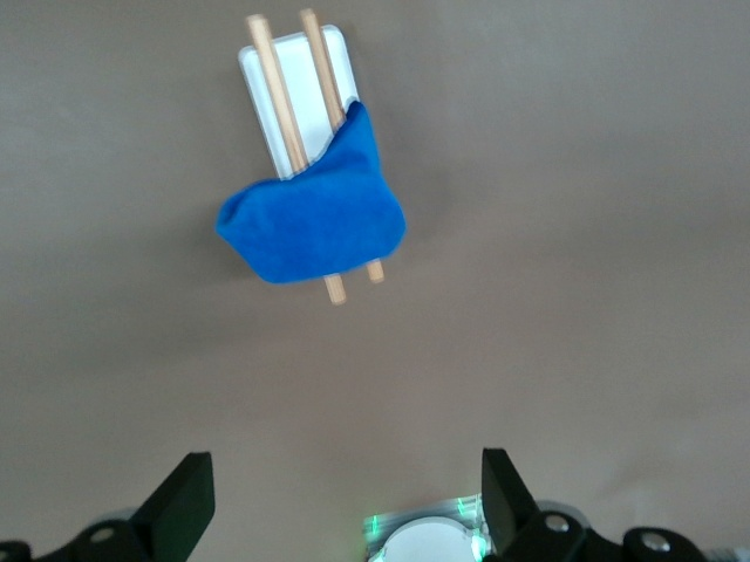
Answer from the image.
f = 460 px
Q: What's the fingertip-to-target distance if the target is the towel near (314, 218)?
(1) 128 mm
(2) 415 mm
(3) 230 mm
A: (3)
